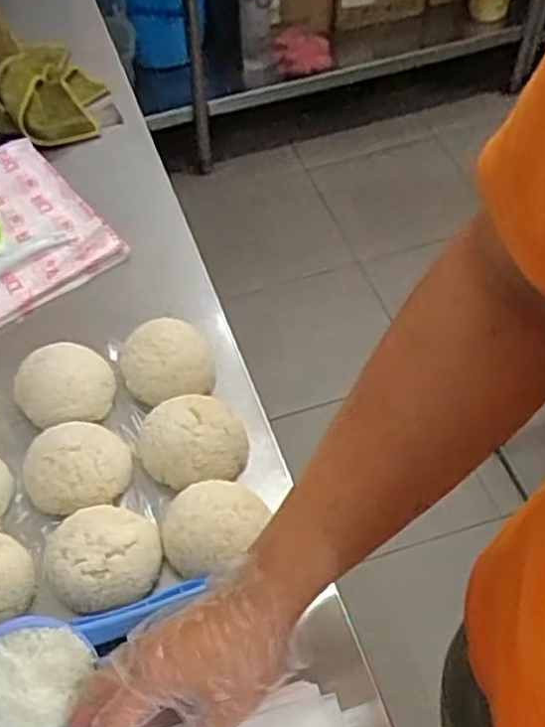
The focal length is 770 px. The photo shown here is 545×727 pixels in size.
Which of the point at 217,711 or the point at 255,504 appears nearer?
the point at 217,711

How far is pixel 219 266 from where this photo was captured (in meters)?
1.961

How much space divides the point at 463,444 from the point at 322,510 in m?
0.095

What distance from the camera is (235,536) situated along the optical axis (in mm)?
601

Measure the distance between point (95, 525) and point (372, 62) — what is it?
75.27 inches

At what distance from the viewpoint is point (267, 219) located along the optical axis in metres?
2.086

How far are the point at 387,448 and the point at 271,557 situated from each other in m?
0.102

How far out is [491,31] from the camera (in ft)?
7.337

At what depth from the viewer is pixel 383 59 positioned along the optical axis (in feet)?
7.359

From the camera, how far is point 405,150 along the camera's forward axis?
2280mm

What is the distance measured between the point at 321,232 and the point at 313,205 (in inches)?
4.13

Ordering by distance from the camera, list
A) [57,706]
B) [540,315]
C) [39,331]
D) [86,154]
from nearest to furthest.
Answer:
1. [540,315]
2. [57,706]
3. [39,331]
4. [86,154]

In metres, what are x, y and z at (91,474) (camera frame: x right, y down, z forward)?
(-0.157, 0.097, 0.651)

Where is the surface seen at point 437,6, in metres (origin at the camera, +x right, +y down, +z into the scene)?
(0.426, -0.913, 2.239)

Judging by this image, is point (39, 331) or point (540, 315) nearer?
point (540, 315)

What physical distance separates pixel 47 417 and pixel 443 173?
5.632ft

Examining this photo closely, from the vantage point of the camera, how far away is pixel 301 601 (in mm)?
487

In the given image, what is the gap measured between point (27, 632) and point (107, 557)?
0.095m

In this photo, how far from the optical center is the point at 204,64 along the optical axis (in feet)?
6.777

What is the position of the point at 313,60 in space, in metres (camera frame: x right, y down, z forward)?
(0.098, -0.766, 2.168)

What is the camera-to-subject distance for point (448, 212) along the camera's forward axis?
2120 millimetres

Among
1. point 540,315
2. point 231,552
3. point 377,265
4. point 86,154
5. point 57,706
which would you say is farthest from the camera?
point 377,265

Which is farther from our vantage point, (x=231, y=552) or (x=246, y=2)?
(x=246, y=2)
